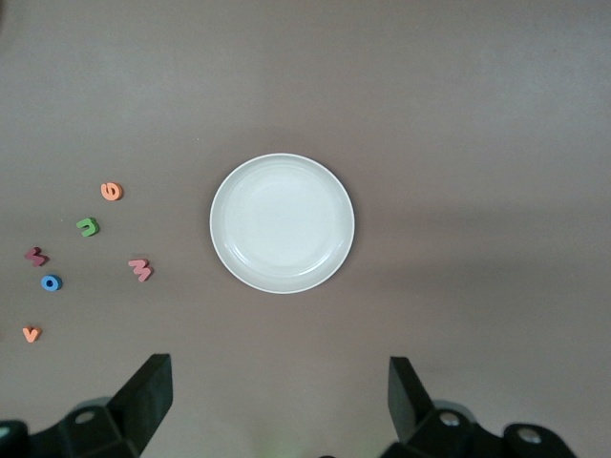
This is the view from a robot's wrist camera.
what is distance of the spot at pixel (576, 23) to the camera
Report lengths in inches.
18.2
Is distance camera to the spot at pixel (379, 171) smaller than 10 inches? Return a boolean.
false
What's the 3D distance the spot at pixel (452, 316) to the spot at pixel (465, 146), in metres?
0.254
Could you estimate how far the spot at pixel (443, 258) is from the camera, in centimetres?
54.2
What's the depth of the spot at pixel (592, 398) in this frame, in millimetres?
594
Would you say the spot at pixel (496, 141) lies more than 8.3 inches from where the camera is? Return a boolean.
true
